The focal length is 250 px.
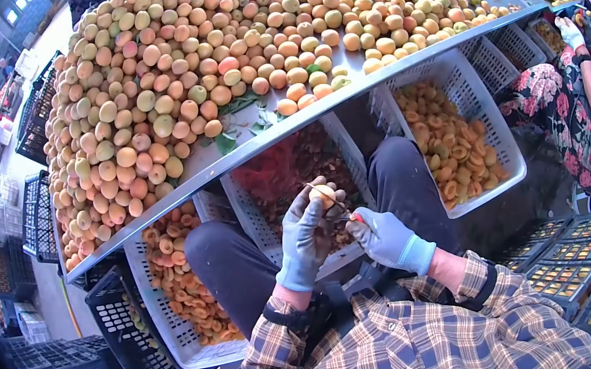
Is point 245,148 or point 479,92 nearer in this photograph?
point 245,148

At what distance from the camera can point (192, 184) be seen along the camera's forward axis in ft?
1.522

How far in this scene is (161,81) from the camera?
0.443 m

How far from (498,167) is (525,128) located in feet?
1.718

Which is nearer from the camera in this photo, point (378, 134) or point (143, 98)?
point (143, 98)

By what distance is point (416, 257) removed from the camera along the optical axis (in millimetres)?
297

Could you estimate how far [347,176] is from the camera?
0.811 metres

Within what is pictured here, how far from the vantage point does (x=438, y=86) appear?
31.66 inches

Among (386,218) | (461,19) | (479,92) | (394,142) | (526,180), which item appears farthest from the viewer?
(526,180)

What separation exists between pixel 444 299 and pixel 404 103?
26.68 inches

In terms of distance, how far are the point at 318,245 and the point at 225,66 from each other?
43.4 cm

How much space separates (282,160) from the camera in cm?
77.1

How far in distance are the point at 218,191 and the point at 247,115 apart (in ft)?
1.394

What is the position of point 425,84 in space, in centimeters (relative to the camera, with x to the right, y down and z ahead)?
(49.9, -38.3, 79.8)

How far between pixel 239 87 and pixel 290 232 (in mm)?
362

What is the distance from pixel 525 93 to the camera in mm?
447

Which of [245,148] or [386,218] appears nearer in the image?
[386,218]

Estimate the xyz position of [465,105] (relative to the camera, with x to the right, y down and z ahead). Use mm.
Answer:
(620, -283, 707)

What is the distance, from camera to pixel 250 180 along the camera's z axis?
751 millimetres

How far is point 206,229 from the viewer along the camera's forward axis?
42.4 cm

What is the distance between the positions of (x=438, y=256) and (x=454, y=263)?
2.8cm

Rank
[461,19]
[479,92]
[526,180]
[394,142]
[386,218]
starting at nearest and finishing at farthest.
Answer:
[386,218], [394,142], [461,19], [479,92], [526,180]

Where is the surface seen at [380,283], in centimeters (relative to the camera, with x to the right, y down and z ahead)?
(15.1, 18.5, 40.4)
